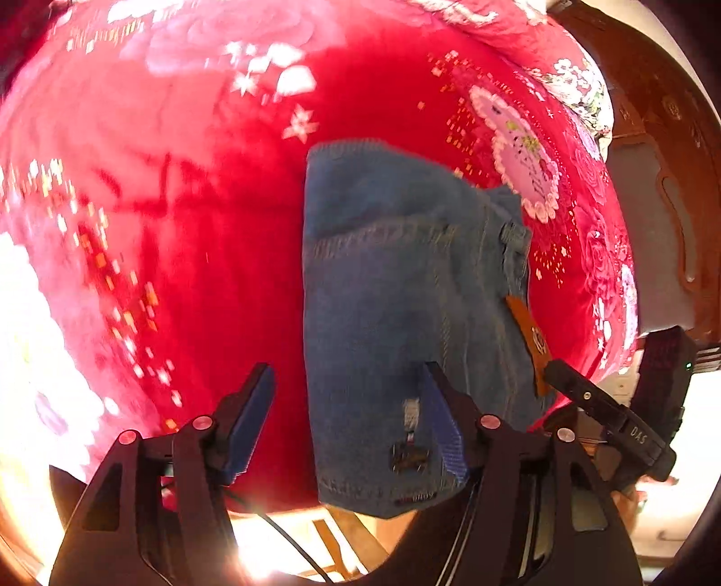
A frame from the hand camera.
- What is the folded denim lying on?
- a red floral blanket
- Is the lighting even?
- no, the left side is overexposed
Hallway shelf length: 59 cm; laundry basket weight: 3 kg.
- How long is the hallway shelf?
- 59 cm
- What distance separates the spot seen at (410, 444) from the camera? In centimetres, please. Roughly is fine.
- ~12 cm
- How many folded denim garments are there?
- There is one folded denim garment.
